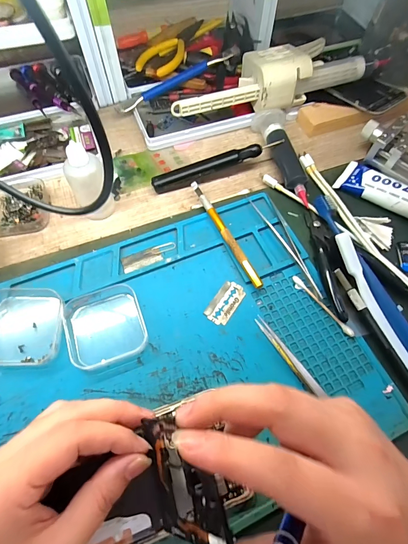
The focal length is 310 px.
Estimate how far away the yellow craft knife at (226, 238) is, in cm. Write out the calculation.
Edges: (192, 182), (260, 288)
True span across the line of sight ≈ 12.6 cm
Span in the image = √((260 - 192)² + (288 - 182)²) = 126 px
Depth = focal length · true span / span in the image = 310 · 12.6 / 126 = 31.0 cm
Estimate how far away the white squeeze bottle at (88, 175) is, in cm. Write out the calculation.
Edges: (70, 140), (104, 218)
True span across the line of sight ≈ 8.1 cm
Span in the image = √((104 - 70)² + (218 - 140)²) = 85 px
Depth = focal length · true span / span in the image = 310 · 8.1 / 85 = 29.5 cm
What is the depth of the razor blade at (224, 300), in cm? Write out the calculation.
Edges: (238, 284), (212, 322)
True span across the line of sight ≈ 4.2 cm
Span in the image = √((238 - 212)² + (322 - 284)²) = 46 px
Depth = focal length · true span / span in the image = 310 · 4.2 / 46 = 28.3 cm
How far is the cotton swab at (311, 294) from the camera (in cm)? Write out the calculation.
Edges: (292, 277), (353, 337)
True span across the line of sight ≈ 7.7 cm
Span in the image = √((353 - 292)² + (337 - 277)²) = 86 px
Depth = focal length · true span / span in the image = 310 · 7.7 / 86 = 27.8 cm
